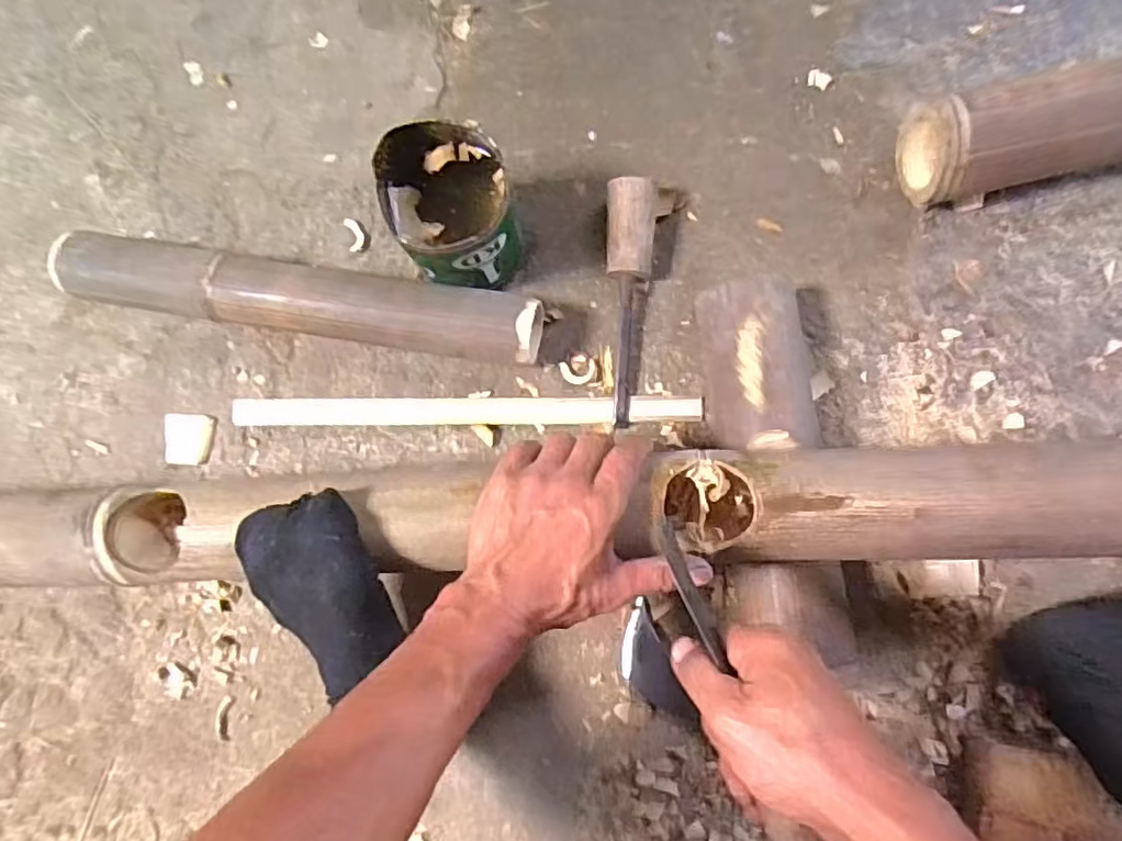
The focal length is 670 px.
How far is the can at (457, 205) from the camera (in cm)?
53.4
